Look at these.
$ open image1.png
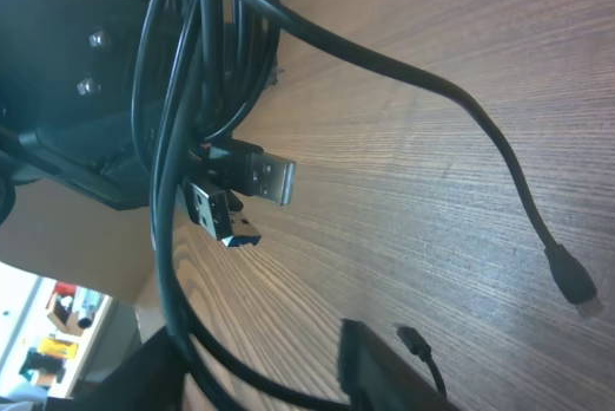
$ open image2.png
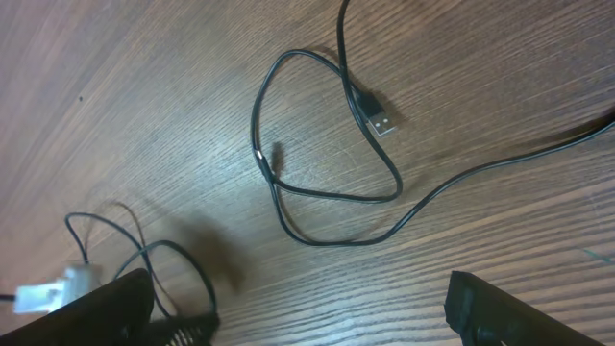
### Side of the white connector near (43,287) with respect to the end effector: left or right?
left

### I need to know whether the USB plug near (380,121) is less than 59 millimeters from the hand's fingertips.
No.

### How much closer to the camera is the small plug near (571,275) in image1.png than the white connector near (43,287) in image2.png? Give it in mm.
60

